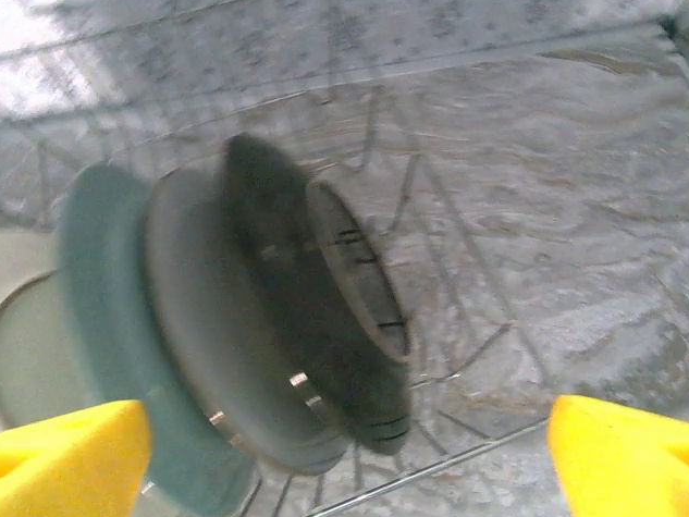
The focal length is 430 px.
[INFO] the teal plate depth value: 19 centimetres.
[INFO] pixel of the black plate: (284,269)
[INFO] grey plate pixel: (197,312)
